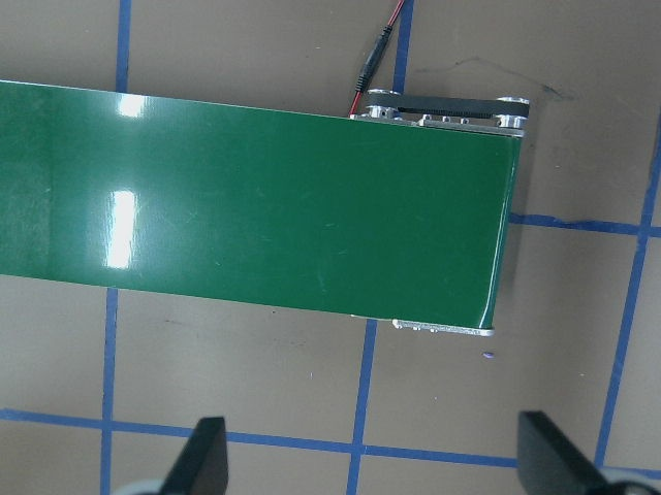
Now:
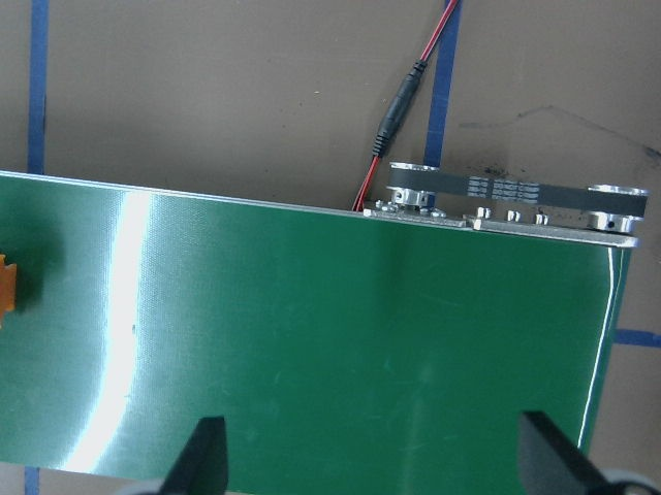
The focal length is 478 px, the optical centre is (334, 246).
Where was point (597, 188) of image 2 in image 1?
[498, 99]
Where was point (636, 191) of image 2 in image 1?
[521, 100]
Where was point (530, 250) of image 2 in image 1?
[456, 139]
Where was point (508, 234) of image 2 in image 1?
[442, 128]
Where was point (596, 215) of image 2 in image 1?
[498, 117]
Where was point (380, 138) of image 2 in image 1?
[361, 78]
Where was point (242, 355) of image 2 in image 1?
[272, 212]
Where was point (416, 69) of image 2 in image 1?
[385, 31]
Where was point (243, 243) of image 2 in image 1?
[273, 137]
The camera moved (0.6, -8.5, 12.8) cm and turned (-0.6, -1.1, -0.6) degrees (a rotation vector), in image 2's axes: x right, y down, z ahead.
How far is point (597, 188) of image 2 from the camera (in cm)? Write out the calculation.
In image 1: (498, 99)
Lens distortion: small
Without the rotation = (498, 99) rotated by (0.6, 1.1, 0.6) degrees = (510, 94)
Parallax in y = 94 - 188 = -94 px
Pixels from centre = 94 - 246 = -152 px
Depth = (focal length * move down - pixels from centre * move ahead) / parallax = (478 * (-8.5) - (-152) * 12.8) / (-94) = (-4063 - (-1945.6)) / (-94) = -2117.4 / (-94) = 22.5 cm
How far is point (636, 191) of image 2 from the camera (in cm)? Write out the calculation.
In image 1: (521, 100)
Lens distortion: small
Without the rotation = (521, 100) rotated by (0.6, 1.1, 0.6) degrees = (534, 95)
Parallax in x = 534 - 636 = -102 px
Pixels from centre = 534 - 334 = 200 px
Depth = (focal length * move right - pixels from centre * move ahead) / parallax = (478 * 0.6 - 200 * 12.8) / (-102) = (286.8 - 2560) / (-102) = -2273.2 / (-102) = 22.3 cm
